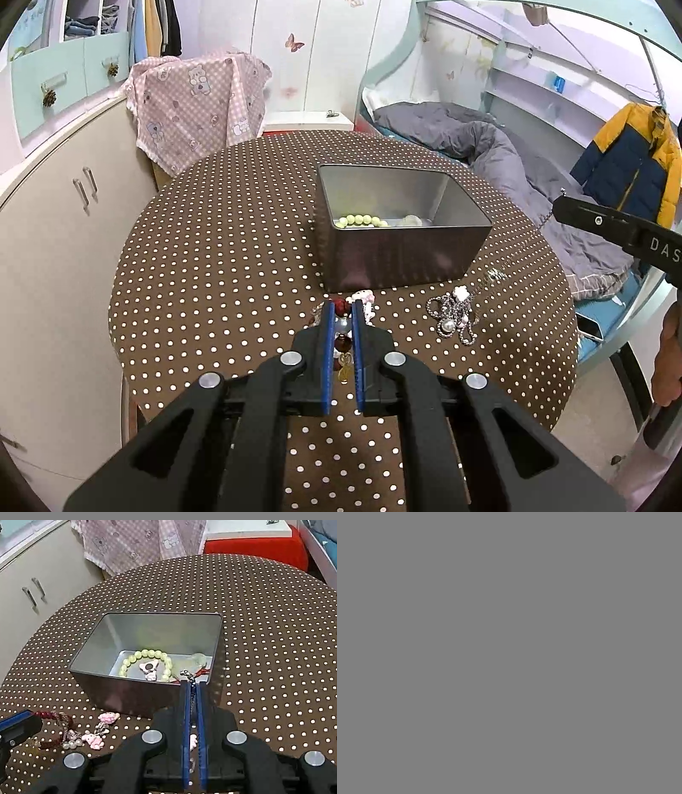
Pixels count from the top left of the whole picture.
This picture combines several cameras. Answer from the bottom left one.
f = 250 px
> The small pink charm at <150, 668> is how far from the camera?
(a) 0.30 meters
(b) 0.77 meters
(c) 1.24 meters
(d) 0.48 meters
a
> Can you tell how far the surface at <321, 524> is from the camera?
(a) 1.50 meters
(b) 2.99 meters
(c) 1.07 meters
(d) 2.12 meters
c
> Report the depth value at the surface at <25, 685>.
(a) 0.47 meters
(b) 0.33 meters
b
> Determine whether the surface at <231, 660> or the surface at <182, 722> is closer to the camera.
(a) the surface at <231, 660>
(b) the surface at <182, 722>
b
